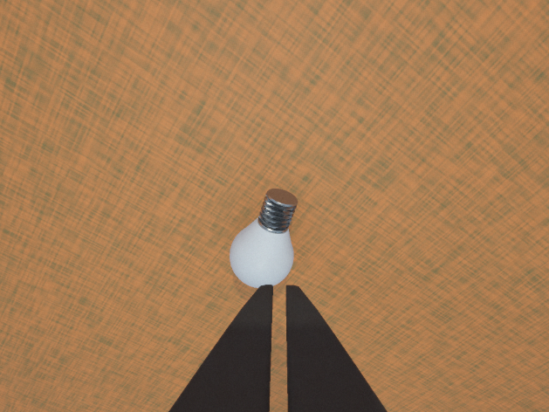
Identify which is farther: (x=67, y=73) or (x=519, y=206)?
(x=519, y=206)

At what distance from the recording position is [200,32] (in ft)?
0.418

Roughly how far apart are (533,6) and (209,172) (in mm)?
135

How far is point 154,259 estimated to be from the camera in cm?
17.7

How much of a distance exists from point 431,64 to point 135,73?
113 millimetres

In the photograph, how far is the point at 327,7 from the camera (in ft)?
0.403

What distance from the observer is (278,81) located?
13.5 cm

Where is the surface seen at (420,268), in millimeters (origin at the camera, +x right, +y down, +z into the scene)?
(74, 32, 177)

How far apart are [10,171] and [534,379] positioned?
311mm

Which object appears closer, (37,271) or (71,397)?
(37,271)

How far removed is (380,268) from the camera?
0.582 ft

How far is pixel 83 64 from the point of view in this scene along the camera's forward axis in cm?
13.3

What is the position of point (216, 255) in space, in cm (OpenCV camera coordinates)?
(-2.9, 2.5, 17.5)

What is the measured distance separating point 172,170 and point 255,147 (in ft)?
0.126

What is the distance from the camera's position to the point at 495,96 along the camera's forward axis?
136 mm

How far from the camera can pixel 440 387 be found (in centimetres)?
22.2

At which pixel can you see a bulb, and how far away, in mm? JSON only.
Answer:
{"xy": [265, 243], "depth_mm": 143}
